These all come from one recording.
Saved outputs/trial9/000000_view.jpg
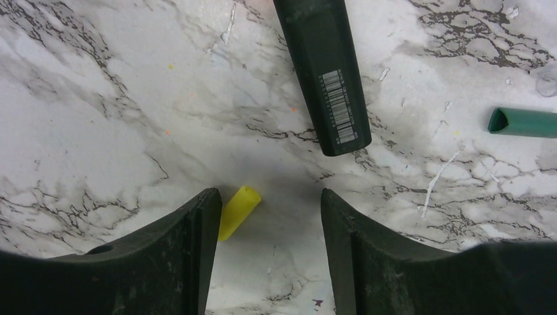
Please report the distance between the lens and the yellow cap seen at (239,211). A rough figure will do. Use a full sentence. The distance between the lens and the yellow cap seen at (239,211) is 15 centimetres.
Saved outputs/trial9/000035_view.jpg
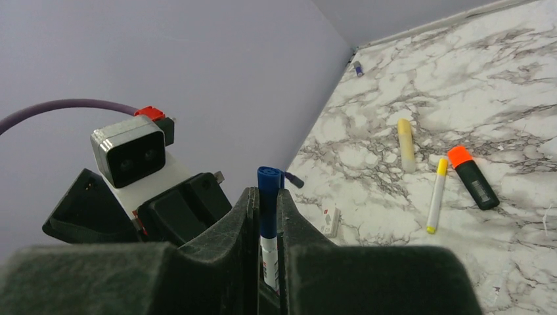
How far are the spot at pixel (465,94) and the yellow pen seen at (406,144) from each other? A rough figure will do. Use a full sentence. The segment joining the spot at pixel (465,94) and the yellow pen seen at (406,144) has a length of 13 centimetres.
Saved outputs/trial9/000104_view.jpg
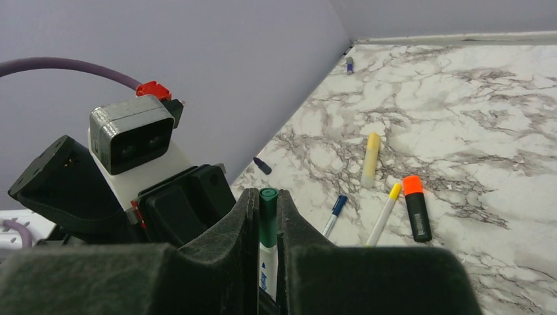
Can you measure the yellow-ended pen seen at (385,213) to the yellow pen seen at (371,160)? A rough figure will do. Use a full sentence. The 3D distance between the yellow-ended pen seen at (385,213) and the yellow pen seen at (371,160) comes to 11 centimetres.
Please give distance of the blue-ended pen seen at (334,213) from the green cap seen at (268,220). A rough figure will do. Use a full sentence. The blue-ended pen seen at (334,213) and the green cap seen at (268,220) sit about 40 centimetres from each other.
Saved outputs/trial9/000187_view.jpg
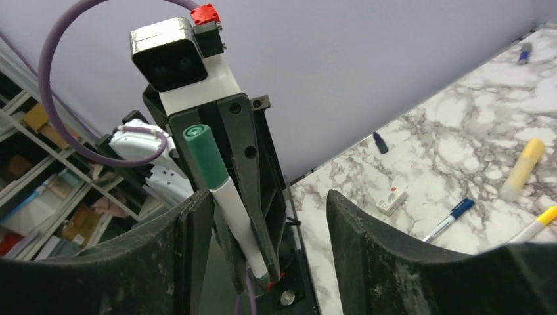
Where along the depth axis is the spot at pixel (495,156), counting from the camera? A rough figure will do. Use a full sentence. The spot at pixel (495,156) is at a depth of 49 centimetres.
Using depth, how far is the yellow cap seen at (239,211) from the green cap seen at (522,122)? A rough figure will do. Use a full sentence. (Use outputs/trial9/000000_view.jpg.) The real-world distance between the yellow cap seen at (239,211) and the green cap seen at (522,122) is approximately 14 centimetres.
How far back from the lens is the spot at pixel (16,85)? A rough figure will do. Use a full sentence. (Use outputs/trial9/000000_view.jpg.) The spot at pixel (16,85) lies at roughly 14 centimetres from the camera.
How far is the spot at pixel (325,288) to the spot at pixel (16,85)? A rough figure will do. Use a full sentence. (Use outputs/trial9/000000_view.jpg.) Measured in 3D, the distance from the spot at pixel (325,288) to the spot at pixel (16,85) is 20 centimetres.
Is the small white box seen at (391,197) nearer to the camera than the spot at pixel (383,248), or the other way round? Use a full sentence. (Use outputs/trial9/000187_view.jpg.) Out of the spot at pixel (383,248) and the small white box seen at (391,197), closest to the camera is the spot at pixel (383,248).
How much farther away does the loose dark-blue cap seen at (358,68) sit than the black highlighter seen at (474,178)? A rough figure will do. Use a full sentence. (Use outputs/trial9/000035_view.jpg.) Measured from the camera, the loose dark-blue cap seen at (358,68) sits behind the black highlighter seen at (474,178) by 38 centimetres.
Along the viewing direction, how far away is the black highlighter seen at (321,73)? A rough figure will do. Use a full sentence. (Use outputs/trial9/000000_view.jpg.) The depth of the black highlighter seen at (321,73) is 12 centimetres.
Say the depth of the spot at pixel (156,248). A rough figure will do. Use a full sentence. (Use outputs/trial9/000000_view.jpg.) From the lens, the spot at pixel (156,248) is about 7 centimetres away.
